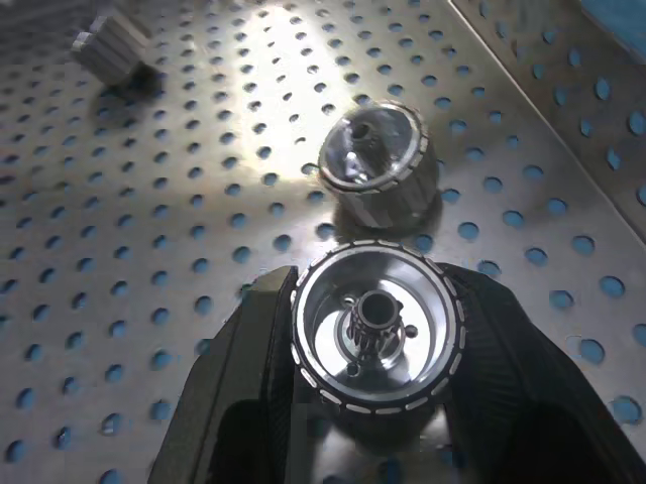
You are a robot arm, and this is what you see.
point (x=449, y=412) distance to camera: 10 cm
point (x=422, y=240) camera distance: 13 cm
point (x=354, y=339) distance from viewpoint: 9 cm
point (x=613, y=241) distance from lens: 12 cm
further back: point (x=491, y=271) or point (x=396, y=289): point (x=491, y=271)
